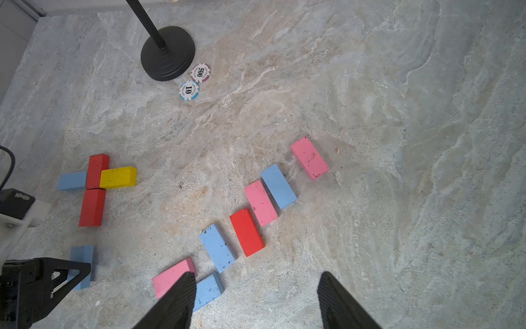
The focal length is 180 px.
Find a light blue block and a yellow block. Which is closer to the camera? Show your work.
Light blue block: pixel (280, 189), depth ≈ 27.3 cm
Yellow block: pixel (121, 177), depth ≈ 32.6 cm
Compare the depths: 27.3 < 32.6
Answer: light blue block
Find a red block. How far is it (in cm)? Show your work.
Location: (251, 241)
Endpoints: (237, 236), (256, 227)
Span in pixels = sqrt((256 - 237)^2 + (236 - 227)^2) = 21 px
Physical span ≈ 2.9 cm
Distance from the camera = focal length * physical span / span in pixels = 180 * 2.9 / 21 = 24.9 cm
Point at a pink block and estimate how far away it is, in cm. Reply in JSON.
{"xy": [254, 191], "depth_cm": 28.0}
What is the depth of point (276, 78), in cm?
33.2
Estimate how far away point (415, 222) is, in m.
0.25
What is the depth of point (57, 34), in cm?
47.5
